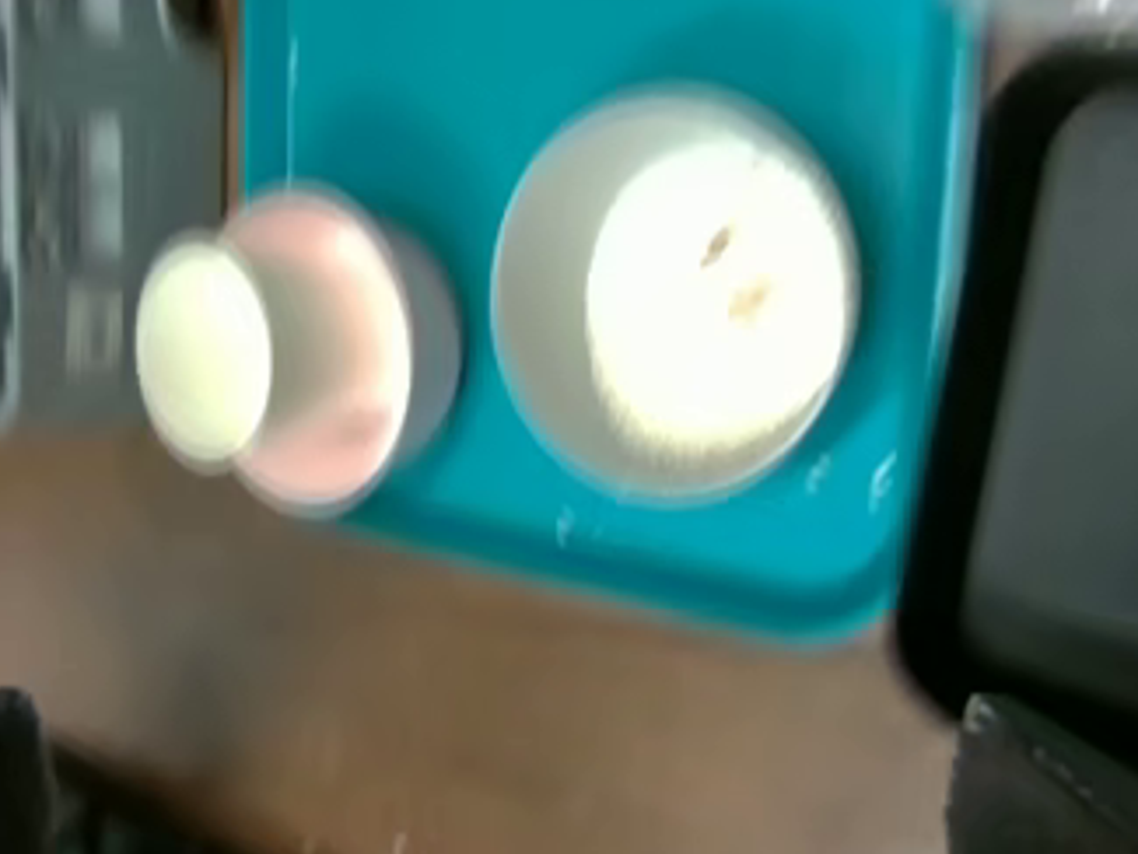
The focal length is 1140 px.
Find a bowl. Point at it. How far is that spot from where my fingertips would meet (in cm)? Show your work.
Where the fingertips would meet: pixel (491, 755), depth: about 9.5 cm
Bowl: pixel (670, 278), depth: about 38.2 cm
Forward = object depth - fingertip depth = 38.2 - 9.5 = 28.7 cm
Right of the fingertips: about 5.9 cm
Down from the fingertips: about -5.5 cm
Straight-line distance = sqrt(forward^2 + right^2 + down^2) = sqrt(28.7^2 + 5.9^2 + (-5.5)^2) = 29.8 cm
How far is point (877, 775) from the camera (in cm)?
36.7
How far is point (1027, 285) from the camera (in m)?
0.325
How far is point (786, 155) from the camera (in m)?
0.346
